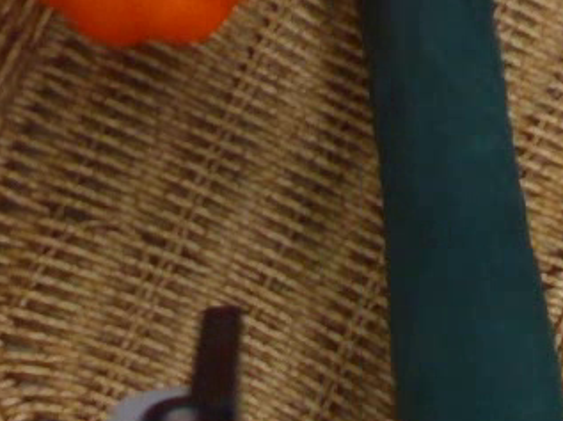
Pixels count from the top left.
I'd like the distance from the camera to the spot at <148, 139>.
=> 31.9 centimeters.
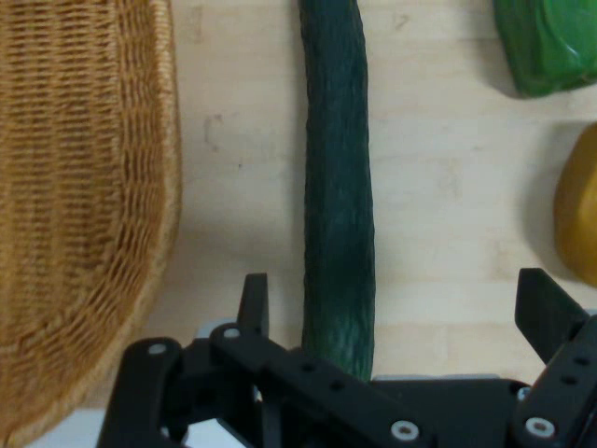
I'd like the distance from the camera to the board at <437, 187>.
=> 33.9 centimeters.
